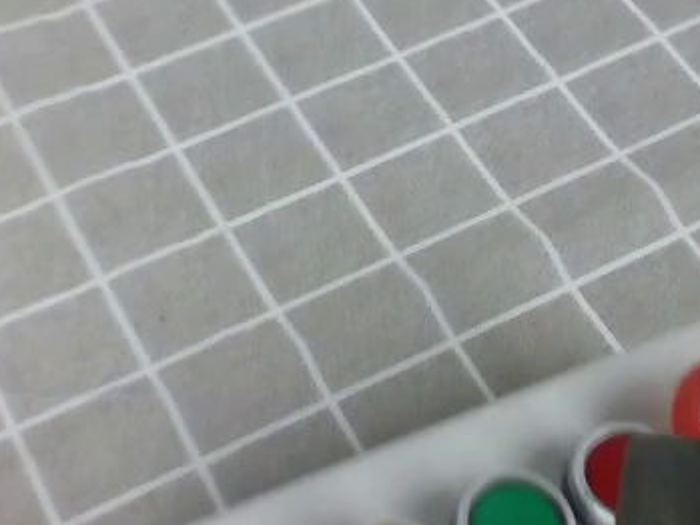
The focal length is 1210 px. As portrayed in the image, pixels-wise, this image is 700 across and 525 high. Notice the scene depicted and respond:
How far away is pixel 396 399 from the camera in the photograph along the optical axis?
402 millimetres

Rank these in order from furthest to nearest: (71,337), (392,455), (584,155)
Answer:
(584,155) > (71,337) > (392,455)

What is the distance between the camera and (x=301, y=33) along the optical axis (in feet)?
1.58

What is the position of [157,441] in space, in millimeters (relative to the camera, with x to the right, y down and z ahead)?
(-62, 58, 389)

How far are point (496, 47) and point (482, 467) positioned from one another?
0.21 m

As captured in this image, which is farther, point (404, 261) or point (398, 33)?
point (398, 33)

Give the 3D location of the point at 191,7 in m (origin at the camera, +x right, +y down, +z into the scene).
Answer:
(-0.064, -0.103, 0.486)

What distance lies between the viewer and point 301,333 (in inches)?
16.24

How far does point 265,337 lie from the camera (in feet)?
1.35

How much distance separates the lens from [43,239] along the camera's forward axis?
1.399 feet

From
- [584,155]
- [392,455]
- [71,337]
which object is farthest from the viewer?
[584,155]

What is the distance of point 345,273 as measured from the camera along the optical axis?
426 millimetres

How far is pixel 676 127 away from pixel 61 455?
10.05 inches

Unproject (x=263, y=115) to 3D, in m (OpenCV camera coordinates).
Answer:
(-0.033, -0.056, 0.461)

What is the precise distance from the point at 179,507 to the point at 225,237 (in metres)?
0.10

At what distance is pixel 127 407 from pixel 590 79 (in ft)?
0.72

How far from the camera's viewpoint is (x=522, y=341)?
41.5cm

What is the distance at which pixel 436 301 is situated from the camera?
422 millimetres

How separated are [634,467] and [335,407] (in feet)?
0.94

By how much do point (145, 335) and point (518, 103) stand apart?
0.17 meters

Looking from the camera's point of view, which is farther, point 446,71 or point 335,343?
point 446,71

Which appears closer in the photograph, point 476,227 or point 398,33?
point 476,227

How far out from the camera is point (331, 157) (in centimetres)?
45.2
